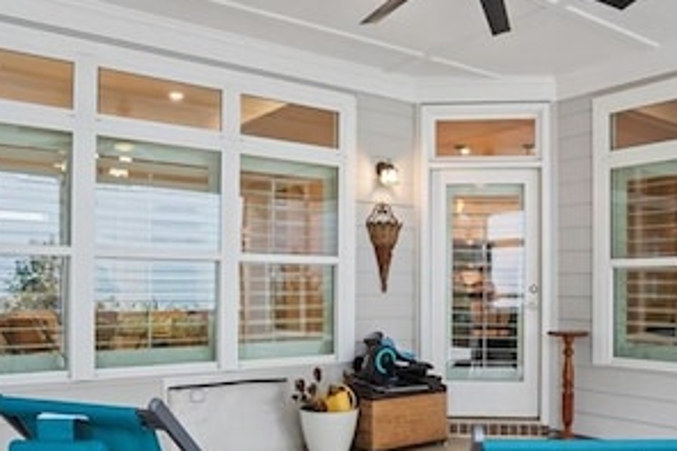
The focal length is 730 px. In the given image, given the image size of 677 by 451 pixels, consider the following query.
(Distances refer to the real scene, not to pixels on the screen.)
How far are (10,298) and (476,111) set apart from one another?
3.55m

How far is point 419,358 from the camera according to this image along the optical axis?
5.71 m

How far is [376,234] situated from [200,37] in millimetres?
1837

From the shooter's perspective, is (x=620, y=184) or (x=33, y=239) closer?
(x=33, y=239)

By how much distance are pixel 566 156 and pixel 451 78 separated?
109cm

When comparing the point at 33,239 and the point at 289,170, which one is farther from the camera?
the point at 289,170

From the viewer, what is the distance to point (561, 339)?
539 cm

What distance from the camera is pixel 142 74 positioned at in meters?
4.84

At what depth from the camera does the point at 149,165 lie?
4.83m

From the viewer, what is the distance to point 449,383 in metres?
5.63

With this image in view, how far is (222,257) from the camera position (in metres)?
5.00

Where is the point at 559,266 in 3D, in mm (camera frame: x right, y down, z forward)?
(1743, 325, 5539)

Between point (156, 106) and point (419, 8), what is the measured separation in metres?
1.78

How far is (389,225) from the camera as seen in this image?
5.56m

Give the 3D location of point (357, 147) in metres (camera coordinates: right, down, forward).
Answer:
(0.17, -0.58, 5.63)

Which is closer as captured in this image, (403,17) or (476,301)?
(403,17)

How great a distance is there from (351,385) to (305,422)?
1.51ft

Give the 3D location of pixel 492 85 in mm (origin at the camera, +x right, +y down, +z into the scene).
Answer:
(1242, -1097, 5749)

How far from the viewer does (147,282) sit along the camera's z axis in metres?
4.77

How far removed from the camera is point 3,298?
433 cm

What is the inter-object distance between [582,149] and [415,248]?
1.51m
